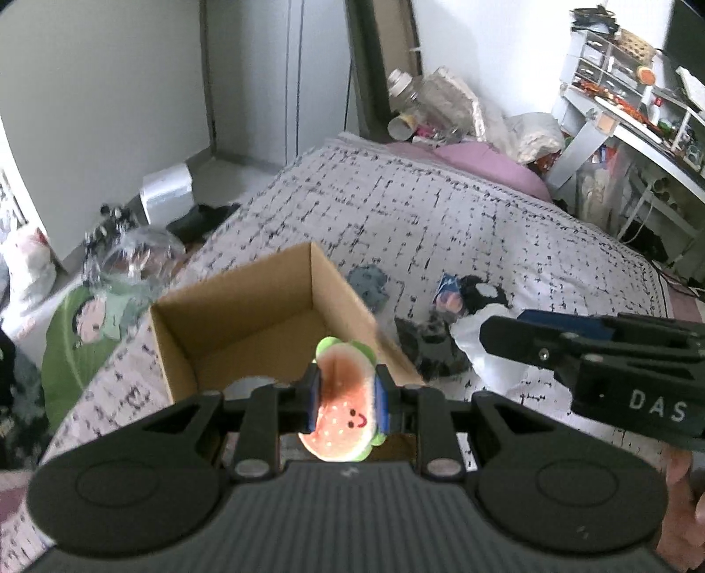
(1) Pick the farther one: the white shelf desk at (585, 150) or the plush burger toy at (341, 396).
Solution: The white shelf desk.
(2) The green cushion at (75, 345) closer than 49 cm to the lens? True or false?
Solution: False.
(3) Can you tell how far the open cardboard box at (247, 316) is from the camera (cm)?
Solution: 30.1 cm.
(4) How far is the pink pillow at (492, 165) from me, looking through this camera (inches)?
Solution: 24.0 in.
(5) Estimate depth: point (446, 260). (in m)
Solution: 0.422 m.
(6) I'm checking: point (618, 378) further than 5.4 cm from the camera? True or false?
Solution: True.
